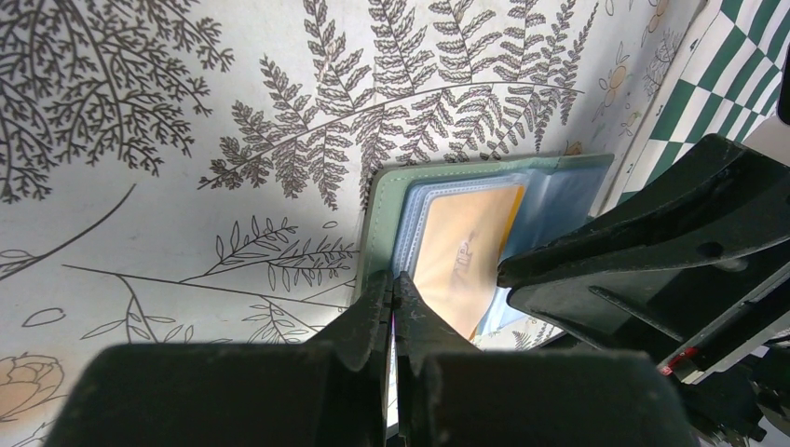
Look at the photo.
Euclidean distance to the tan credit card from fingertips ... 39 mm
